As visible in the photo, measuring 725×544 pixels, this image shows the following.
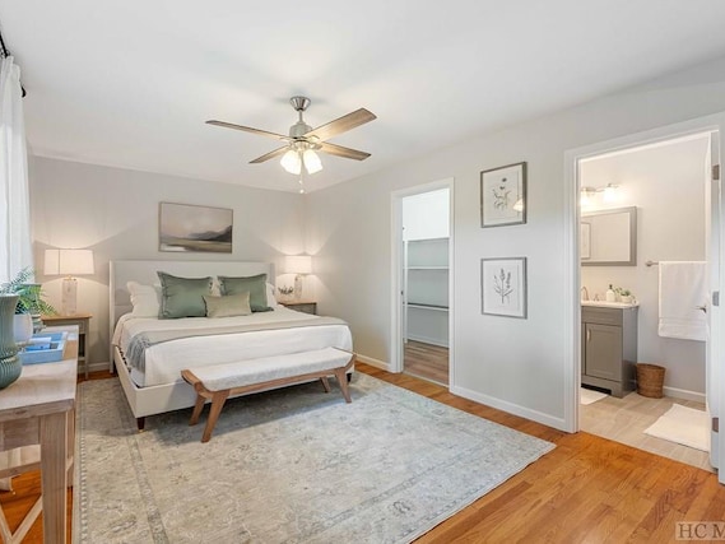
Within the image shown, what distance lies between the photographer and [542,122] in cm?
290

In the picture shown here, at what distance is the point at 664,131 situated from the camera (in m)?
2.32

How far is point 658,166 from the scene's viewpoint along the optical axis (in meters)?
3.63

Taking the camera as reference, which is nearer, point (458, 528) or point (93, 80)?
point (458, 528)

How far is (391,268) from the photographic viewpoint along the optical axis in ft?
13.9

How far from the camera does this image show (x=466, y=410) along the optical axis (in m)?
3.13

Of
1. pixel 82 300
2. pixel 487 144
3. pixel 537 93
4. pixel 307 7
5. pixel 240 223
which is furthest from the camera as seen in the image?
pixel 240 223

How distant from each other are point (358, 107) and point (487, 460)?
2.56 meters

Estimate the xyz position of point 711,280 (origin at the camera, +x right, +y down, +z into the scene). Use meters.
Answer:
(2.09, 0.05, 2.27)

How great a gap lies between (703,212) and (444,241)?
2.91 meters

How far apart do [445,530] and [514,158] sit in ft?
8.81

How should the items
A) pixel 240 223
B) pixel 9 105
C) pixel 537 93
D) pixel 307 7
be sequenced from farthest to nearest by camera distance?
1. pixel 240 223
2. pixel 537 93
3. pixel 9 105
4. pixel 307 7

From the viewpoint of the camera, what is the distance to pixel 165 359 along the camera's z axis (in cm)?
266

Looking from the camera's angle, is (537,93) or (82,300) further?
(82,300)

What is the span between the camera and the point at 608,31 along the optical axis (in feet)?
6.19

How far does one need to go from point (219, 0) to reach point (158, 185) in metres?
3.47

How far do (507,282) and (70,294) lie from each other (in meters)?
4.42

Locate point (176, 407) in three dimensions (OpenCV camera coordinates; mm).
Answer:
(-1382, 999, 2675)

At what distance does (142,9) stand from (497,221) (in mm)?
2771

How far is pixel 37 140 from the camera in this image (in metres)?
3.40

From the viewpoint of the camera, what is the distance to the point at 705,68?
7.16 feet

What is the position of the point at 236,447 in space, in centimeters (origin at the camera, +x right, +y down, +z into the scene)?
(-84, 116, 240)
